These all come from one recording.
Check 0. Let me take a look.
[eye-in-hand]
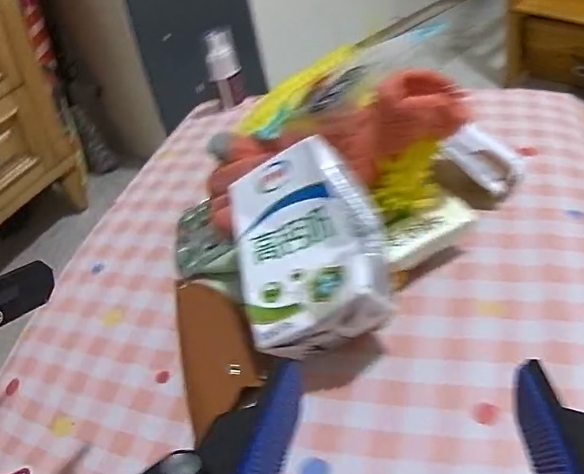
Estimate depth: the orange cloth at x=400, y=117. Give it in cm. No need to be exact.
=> 25
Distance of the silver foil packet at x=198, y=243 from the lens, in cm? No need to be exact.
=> 36
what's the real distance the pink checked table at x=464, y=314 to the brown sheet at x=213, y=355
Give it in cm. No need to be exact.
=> 15
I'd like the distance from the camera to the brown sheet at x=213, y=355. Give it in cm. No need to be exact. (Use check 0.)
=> 27
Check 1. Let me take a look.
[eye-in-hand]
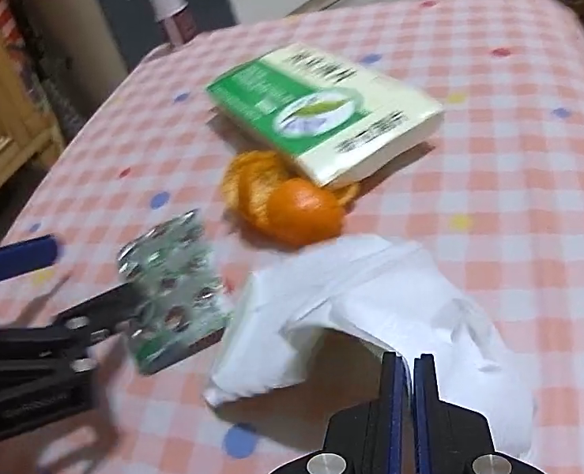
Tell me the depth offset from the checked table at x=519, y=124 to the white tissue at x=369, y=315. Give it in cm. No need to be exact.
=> -12
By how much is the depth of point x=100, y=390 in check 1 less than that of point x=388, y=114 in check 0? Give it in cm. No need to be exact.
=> 4
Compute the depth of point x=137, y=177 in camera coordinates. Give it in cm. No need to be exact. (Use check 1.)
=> 34
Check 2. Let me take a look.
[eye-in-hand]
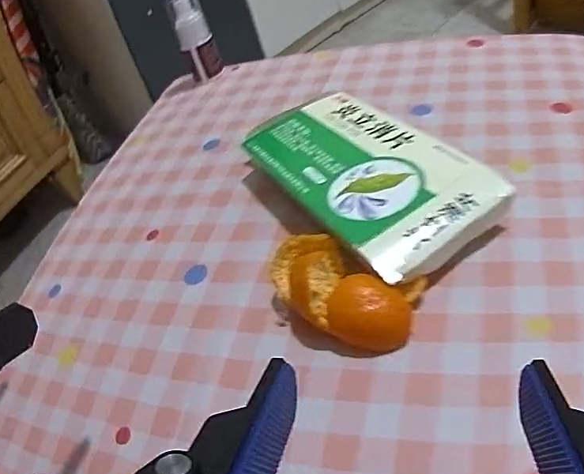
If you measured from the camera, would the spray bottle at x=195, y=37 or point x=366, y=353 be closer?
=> point x=366, y=353
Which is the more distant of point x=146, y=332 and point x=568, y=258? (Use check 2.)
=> point x=146, y=332
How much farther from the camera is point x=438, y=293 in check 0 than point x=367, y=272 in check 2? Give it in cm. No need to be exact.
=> 7
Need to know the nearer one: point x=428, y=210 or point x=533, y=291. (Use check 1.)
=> point x=533, y=291
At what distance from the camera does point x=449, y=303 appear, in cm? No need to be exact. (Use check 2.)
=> 21
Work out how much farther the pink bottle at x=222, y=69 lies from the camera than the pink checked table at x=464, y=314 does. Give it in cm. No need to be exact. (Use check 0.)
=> 27
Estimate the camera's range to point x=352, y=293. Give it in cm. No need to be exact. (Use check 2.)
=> 20
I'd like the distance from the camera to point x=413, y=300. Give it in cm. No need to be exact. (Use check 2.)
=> 22
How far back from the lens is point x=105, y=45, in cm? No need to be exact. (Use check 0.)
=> 120
